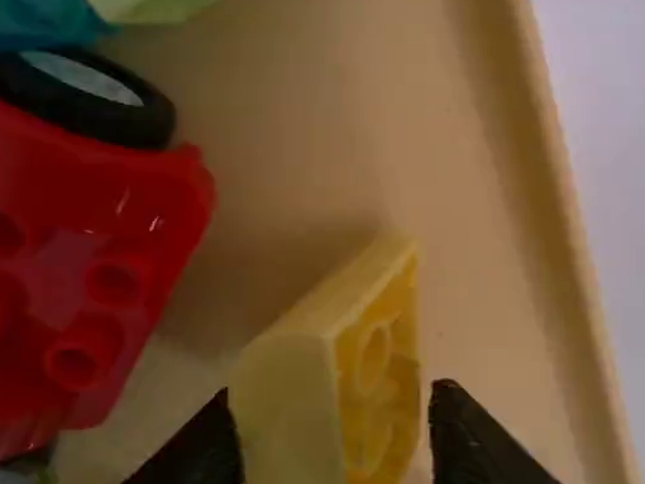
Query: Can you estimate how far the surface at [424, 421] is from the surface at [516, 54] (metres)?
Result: 0.080m
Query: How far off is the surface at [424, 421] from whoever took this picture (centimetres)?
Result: 11.4cm
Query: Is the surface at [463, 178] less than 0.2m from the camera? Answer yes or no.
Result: yes
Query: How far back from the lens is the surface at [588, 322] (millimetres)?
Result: 108mm
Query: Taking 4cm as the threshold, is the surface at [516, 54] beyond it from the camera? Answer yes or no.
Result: yes
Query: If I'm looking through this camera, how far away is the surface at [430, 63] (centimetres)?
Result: 8.2cm
